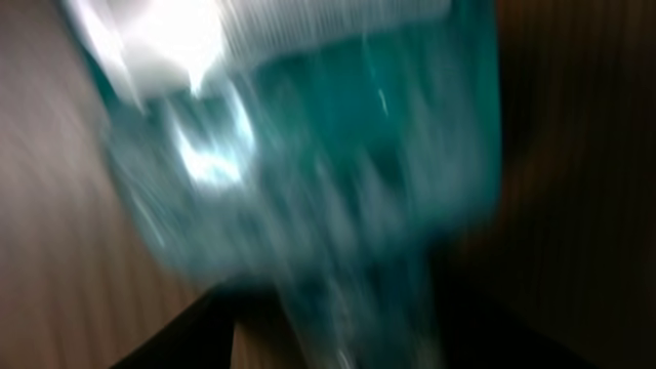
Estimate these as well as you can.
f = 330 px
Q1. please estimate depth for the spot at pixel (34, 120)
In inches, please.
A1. 3.6

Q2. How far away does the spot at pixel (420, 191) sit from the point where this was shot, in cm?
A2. 8.4

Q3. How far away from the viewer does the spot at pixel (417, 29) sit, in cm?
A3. 7.8

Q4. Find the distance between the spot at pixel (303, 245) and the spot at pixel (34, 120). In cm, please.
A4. 8.3

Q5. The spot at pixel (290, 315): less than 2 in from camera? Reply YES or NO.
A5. NO

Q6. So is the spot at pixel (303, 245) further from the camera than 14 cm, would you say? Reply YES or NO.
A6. NO

